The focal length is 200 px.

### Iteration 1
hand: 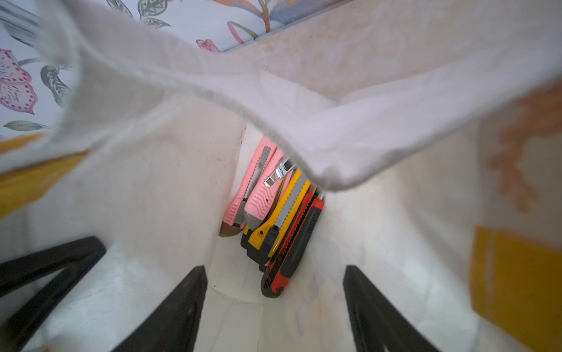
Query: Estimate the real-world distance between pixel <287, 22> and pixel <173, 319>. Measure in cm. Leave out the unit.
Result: 43.8

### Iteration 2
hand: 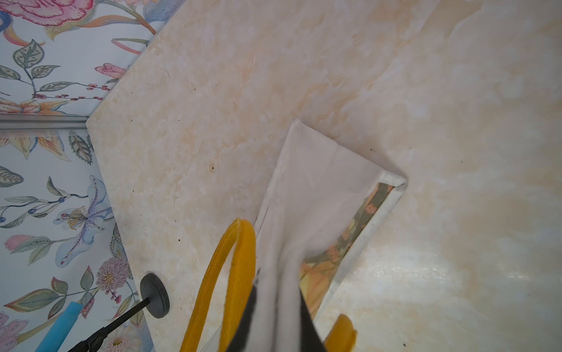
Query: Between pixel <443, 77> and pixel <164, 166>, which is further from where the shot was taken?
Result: pixel <164, 166>
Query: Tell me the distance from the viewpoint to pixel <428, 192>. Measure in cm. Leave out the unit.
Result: 20.4
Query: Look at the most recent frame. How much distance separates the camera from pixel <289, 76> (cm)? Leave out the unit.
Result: 25.8
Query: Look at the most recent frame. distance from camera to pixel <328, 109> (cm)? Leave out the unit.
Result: 24.0
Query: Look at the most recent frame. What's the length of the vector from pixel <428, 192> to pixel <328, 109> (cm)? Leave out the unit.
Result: 13.6
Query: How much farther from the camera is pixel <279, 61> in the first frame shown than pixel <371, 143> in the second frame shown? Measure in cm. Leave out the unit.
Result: 12.7
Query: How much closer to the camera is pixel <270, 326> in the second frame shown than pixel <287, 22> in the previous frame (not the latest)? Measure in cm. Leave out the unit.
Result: 31.0
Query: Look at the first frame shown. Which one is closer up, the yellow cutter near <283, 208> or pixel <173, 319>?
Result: pixel <173, 319>
